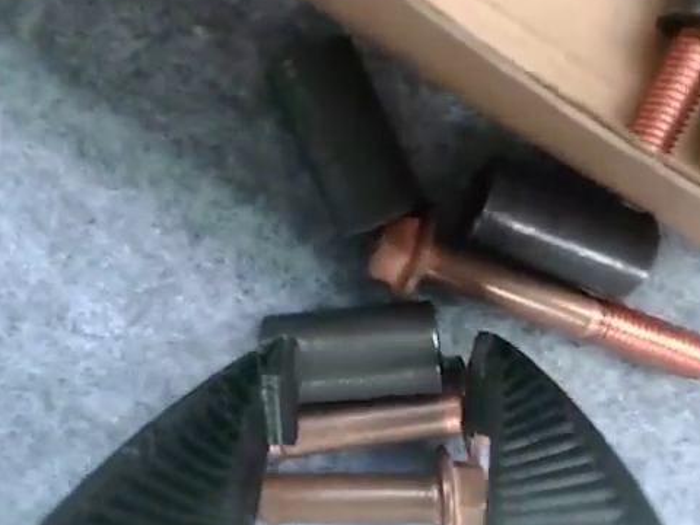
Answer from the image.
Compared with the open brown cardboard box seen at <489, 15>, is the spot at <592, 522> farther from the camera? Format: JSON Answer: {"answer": false}
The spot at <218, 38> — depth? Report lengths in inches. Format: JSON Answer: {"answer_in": 5.2}
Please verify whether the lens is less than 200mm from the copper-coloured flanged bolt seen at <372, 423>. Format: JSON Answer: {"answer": true}
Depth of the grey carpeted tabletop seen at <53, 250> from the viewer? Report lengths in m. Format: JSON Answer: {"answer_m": 0.137}
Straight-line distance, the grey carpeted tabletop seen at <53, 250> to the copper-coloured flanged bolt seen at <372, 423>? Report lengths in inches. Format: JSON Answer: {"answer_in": 2.9}
